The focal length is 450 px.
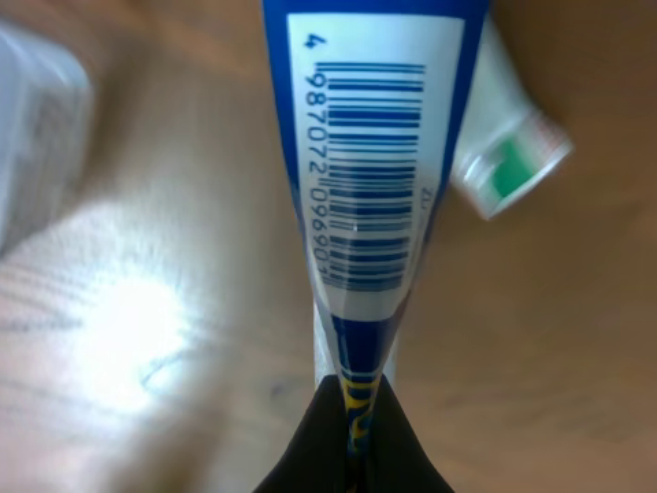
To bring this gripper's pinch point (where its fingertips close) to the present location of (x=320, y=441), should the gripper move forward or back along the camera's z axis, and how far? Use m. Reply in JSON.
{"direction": "back", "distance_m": 0.029}

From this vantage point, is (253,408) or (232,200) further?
(253,408)

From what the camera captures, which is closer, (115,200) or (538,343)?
(115,200)

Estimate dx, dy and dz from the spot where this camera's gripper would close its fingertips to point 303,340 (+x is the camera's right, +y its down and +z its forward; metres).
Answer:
(-0.023, 0.032, 0.224)

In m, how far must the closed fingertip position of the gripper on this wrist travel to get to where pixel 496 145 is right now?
0.205

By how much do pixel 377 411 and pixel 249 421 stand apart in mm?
289

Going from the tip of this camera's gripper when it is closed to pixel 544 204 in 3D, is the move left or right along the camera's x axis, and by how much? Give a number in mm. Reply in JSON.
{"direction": "right", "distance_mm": 144}

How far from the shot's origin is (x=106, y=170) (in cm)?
27.6

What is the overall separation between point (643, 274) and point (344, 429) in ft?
1.119

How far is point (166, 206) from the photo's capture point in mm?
284

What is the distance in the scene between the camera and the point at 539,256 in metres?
0.310

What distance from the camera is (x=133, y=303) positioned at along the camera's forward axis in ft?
0.993

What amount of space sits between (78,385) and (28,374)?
1.29 inches

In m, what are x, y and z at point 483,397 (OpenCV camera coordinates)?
(0.123, 0.119, 0.343)

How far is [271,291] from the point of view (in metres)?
0.306

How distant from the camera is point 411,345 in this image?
0.325 metres

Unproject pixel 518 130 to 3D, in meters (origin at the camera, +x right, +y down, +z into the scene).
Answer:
(0.111, -0.068, 0.253)

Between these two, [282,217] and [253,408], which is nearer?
[282,217]

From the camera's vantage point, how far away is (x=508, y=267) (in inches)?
12.23

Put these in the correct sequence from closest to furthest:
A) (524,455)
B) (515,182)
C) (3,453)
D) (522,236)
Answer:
1. (515,182)
2. (522,236)
3. (3,453)
4. (524,455)

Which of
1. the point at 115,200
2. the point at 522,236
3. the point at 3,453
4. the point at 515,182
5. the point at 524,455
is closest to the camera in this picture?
the point at 515,182

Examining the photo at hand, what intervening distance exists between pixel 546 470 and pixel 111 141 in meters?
0.419

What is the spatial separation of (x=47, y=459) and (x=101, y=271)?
0.511 ft

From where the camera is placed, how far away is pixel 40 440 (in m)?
0.328

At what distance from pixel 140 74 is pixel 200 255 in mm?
113

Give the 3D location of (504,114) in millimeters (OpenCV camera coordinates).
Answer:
(101, -76, 248)

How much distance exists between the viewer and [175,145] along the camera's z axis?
0.898 feet
